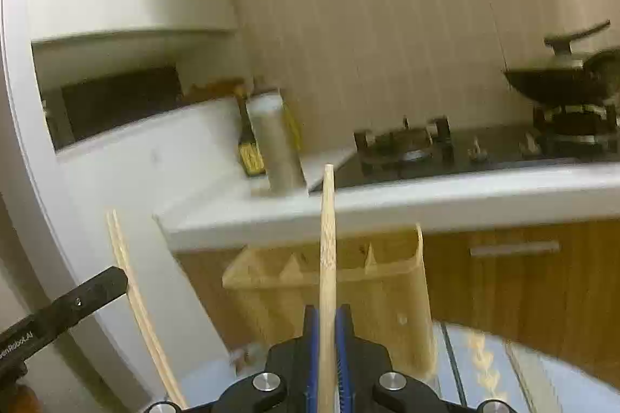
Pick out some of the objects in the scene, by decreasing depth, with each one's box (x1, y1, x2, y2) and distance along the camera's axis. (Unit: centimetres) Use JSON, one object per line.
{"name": "cylindrical container", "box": [247, 90, 306, 194], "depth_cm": 63.2}
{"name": "beige plastic utensil holder", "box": [223, 225, 436, 381], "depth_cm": 25.7}

